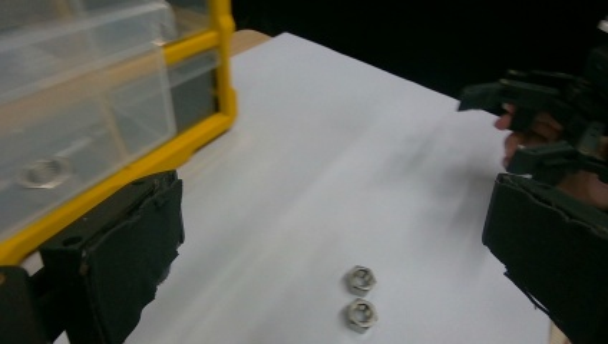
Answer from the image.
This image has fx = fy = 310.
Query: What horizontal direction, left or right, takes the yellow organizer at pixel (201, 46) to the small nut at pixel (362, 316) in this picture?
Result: Right
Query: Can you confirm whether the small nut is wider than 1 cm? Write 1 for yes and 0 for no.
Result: 1
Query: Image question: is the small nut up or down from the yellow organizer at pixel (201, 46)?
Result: Down
